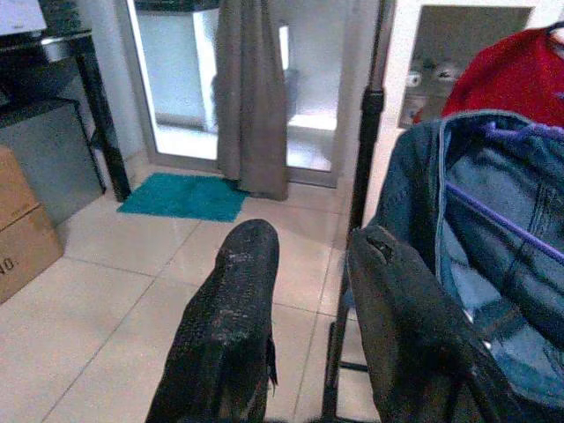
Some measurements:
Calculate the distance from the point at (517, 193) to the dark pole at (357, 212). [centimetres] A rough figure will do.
28 cm.
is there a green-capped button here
Nope.
